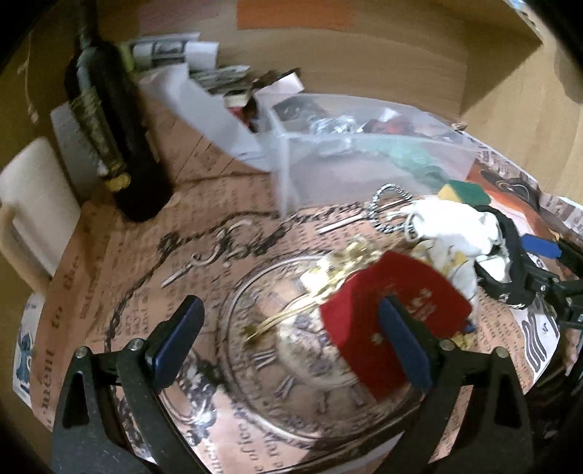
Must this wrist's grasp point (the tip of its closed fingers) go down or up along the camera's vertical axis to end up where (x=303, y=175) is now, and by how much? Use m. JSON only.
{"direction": "up", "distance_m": 0.082}

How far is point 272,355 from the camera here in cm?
11.1

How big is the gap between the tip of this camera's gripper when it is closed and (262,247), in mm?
58

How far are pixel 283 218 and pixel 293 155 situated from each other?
6.2 cm

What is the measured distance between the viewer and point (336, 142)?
15.5 cm

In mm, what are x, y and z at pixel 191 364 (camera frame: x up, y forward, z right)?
(-74, 103, -57)

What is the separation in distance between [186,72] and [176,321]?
270 mm

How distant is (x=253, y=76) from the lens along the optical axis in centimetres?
31.9

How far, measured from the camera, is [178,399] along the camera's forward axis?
0.087 m

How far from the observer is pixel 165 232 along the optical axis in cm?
19.2

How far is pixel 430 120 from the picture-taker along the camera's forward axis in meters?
0.261

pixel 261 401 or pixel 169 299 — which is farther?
pixel 169 299

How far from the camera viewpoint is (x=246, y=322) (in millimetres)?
127

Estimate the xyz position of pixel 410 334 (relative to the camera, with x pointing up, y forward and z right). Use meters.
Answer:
(-0.040, 0.075, 0.048)

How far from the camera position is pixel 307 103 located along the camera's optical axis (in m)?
0.272

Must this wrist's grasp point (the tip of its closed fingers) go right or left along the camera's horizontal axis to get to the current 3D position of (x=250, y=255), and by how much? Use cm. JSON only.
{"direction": "left", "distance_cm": 3.1}

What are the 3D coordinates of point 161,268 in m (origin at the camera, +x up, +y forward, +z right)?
(-0.027, 0.157, -0.104)

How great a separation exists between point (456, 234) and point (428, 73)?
1.445ft

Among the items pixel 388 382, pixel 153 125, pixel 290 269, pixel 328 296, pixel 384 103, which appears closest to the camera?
pixel 388 382

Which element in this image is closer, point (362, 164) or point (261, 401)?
point (261, 401)

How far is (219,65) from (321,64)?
181 mm

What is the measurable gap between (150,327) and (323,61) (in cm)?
44.9

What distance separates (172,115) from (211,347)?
0.213 metres

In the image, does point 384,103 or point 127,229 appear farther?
point 384,103

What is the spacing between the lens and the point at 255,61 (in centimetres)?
29.8

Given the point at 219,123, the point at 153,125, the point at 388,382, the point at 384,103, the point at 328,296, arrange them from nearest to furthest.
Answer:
the point at 388,382 → the point at 328,296 → the point at 153,125 → the point at 219,123 → the point at 384,103

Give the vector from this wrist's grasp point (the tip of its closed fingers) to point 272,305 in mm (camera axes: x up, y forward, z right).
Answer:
(-10, 6, -12)
